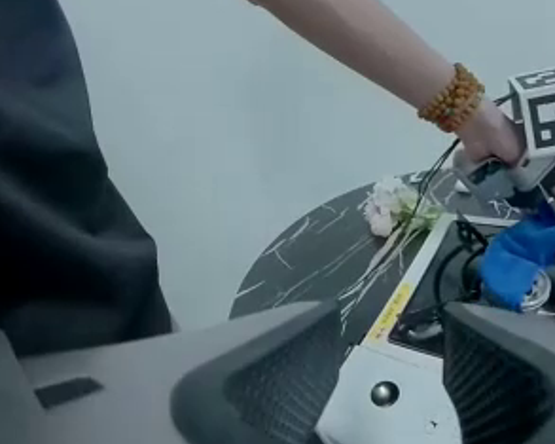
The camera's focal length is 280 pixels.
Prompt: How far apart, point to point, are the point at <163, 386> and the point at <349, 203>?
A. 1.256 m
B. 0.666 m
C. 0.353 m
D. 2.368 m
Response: B

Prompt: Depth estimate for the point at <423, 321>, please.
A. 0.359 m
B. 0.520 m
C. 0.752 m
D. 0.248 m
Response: D

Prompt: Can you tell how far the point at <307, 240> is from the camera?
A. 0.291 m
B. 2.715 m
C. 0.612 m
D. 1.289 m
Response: C

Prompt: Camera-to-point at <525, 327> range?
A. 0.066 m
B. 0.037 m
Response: A

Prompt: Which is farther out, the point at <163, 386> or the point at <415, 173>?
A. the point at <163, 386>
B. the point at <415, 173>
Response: B

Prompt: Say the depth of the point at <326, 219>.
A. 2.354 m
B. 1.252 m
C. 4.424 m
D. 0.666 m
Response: D

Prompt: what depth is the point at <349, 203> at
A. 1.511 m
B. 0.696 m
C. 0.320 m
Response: B

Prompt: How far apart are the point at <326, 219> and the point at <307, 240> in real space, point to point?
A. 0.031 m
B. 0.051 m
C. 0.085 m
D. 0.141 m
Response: C

